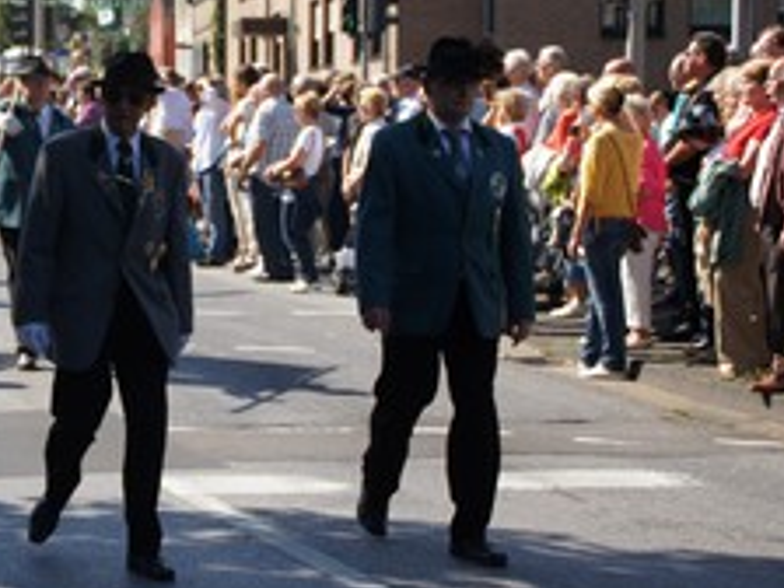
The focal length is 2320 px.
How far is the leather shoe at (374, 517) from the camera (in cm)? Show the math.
Opposite edges: (373, 493), (372, 537)
Actual size across the line of sight ~ 16.0 cm
Size in the image = sqrt((373 - 372)**2 + (537 - 493)**2) = 44 px
Distance from the camera = focal length * actual size / size in the image = 2320 * 16.0 / 44 = 843.6 cm
